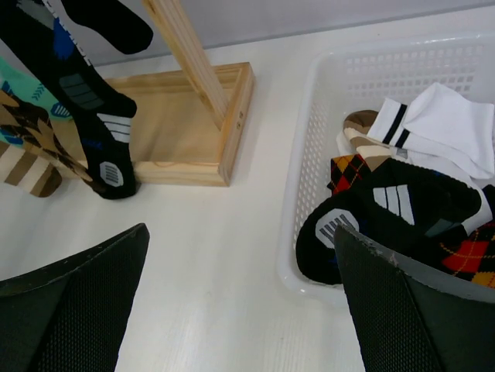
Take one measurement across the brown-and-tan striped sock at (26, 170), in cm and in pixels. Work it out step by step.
Actual size ~ 6.6 cm
Endpoints: (19, 187), (33, 155)
Apparent size = sqrt((33 - 19)**2 + (187 - 155)**2) = 35 px
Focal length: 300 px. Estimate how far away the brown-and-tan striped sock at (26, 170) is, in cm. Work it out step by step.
Distance from the camera = focal length * actual size / apparent size = 300 * 6.6 / 35 = 56.6 cm
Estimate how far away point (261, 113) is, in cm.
56.3
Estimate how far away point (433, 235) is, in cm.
32.3
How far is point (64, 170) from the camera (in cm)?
60.7
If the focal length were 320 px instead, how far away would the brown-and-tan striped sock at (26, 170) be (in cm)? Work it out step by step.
Distance from the camera = focal length * actual size / apparent size = 320 * 6.6 / 35 = 60.3 cm
